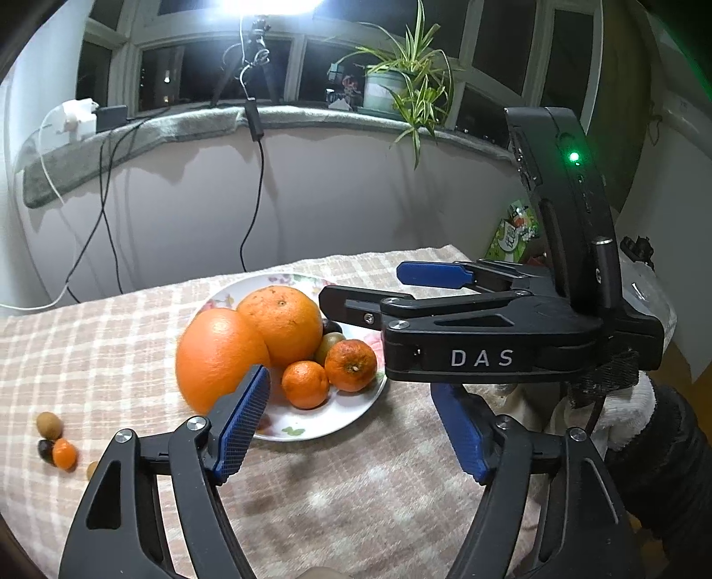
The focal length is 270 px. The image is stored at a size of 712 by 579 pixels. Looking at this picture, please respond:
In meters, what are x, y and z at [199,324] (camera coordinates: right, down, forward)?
(-0.093, 0.017, 0.148)

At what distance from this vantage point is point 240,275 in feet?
1.079

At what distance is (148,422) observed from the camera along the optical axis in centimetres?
16.3

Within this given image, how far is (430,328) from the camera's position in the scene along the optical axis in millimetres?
83

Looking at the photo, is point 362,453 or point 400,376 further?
point 362,453

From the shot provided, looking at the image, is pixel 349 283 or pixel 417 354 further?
pixel 349 283

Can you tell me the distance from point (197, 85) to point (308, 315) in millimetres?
573

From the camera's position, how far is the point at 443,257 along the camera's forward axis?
0.439m

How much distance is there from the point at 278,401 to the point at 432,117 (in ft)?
1.293

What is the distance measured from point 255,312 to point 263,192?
0.300 meters

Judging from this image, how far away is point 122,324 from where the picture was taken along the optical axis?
0.225m

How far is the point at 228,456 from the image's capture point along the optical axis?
0.226 ft

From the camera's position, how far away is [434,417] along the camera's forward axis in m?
0.215

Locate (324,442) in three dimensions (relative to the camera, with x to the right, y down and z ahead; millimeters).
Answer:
(-20, 112, 189)

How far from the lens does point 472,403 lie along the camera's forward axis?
0.082m

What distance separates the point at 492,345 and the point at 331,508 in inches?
6.19

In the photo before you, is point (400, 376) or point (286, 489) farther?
point (286, 489)
